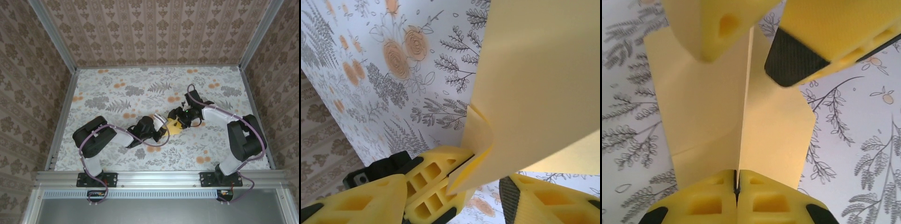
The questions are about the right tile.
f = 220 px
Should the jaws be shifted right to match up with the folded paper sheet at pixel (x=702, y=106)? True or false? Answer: False.
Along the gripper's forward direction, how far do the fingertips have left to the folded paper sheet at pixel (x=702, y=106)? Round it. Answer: 0.05 metres.
